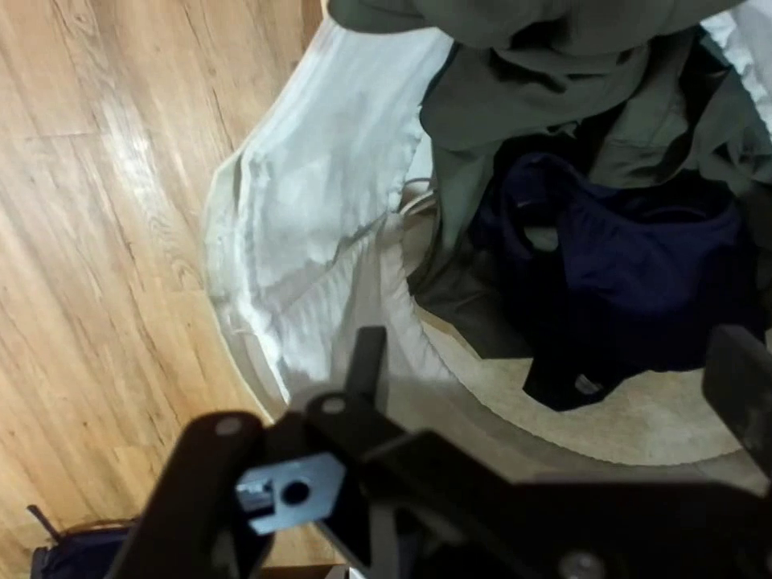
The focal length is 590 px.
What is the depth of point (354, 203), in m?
0.36
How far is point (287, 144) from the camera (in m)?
0.24
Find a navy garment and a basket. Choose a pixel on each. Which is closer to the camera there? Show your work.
Navy garment: at (637, 274), depth ≈ 47.4 cm
Basket: at (323, 137), depth ≈ 27.2 cm
Depths: 27.2 < 47.4
Closer to the camera: basket
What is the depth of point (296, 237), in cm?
28.3
